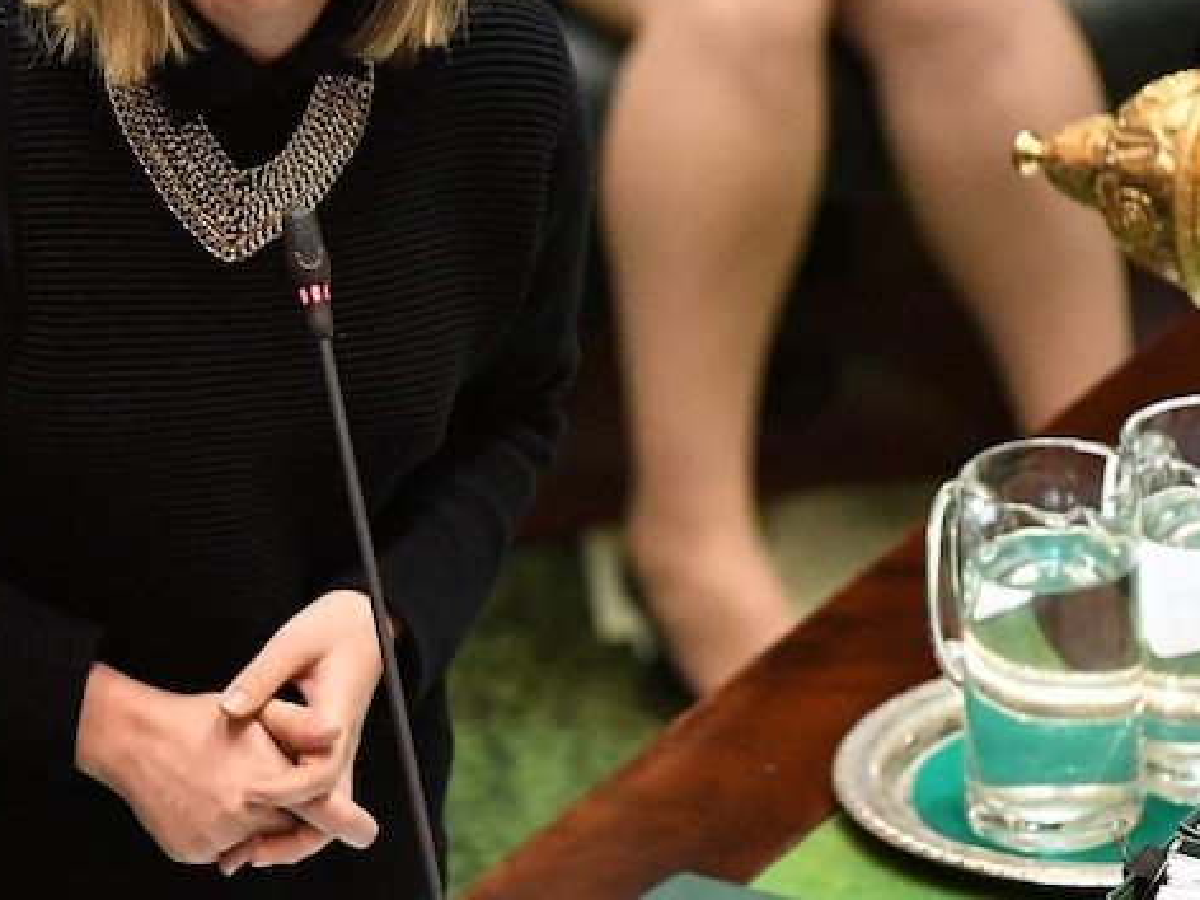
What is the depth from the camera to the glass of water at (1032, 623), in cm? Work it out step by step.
Opposite edges: (1022, 439), (1051, 856)
Real size parallel to the image plane ≈ 20.1 cm
Size in the image = √((1051 − 1022)² + (856 − 439)²) = 418 px
Focal length ≈ 14030 px
Distance from the camera = focal length × real size ÷ size in the image = 14030 × 20.1 ÷ 418 = 674.6 cm
